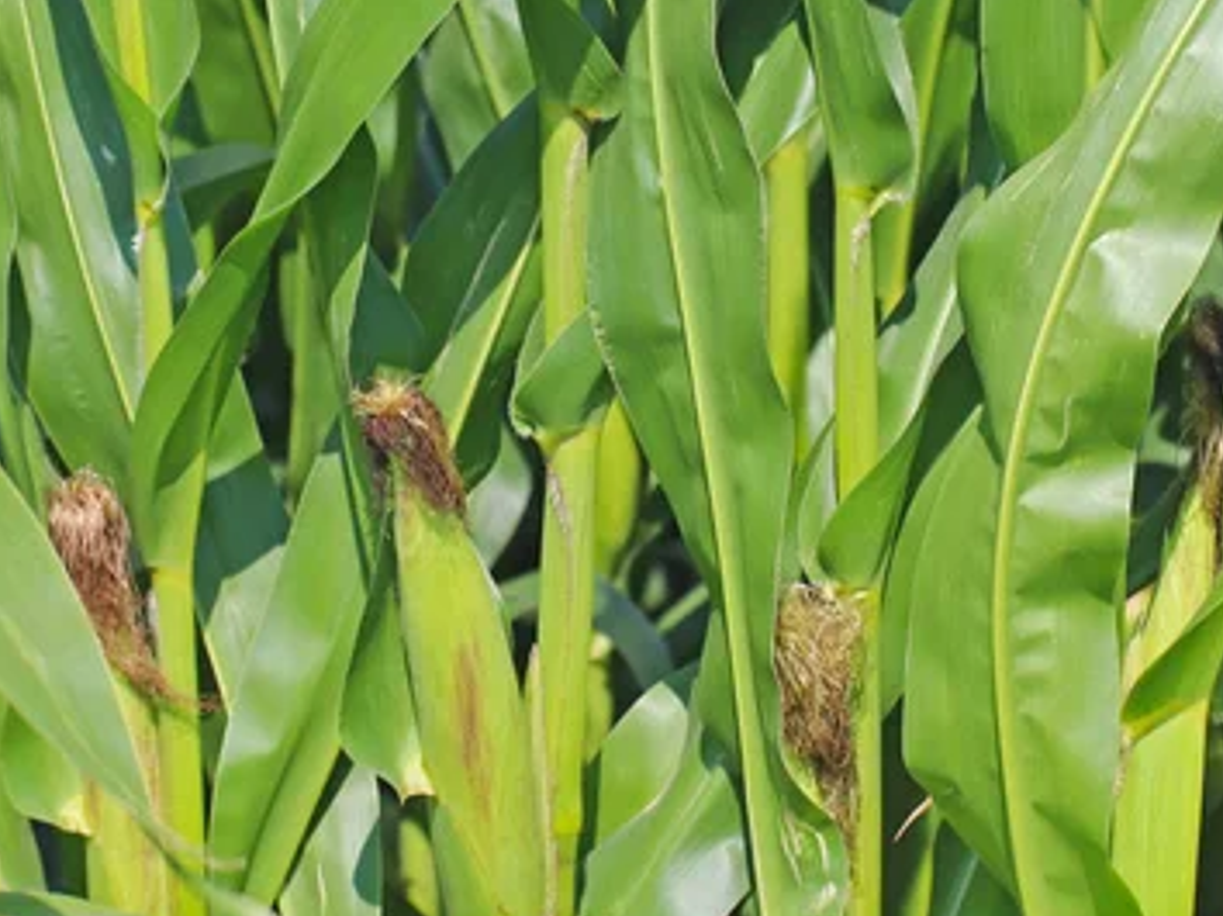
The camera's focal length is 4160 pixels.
Q1. Give the depth of the corn ear tip at (820, 686) relative to the camera. Give it in metres. A rough figure will do. Digits only.
A1. 1.5

Q2. Give the depth of the spot at (1089, 845) relative to the camera. Give it in metres. A rough figure will do. Digits only.
A2. 1.5

Q3. Give the depth of the corn ear at (468, 751) relative to the camera. Give it in metres. A rough figure will do. Digits only.
A3. 1.5

Q4. Give the depth of the spot at (747, 578) relative to the camera. Give it in metres. A rough figure will do. Digits only.
A4. 1.5

Q5. Give the depth of the spot at (1110, 679) relative to the camera. Give it in metres. A rough figure will do. Digits only.
A5. 1.5

Q6. Give the depth of the spot at (689, 772) relative to the camera. Give it in metres. A rough figure will do. Digits only.
A6. 1.5

Q7. dist the corn ear at (468, 751) to the spot at (1089, 845) (metres)? A rough figure will do. Digits only.
A7. 0.2

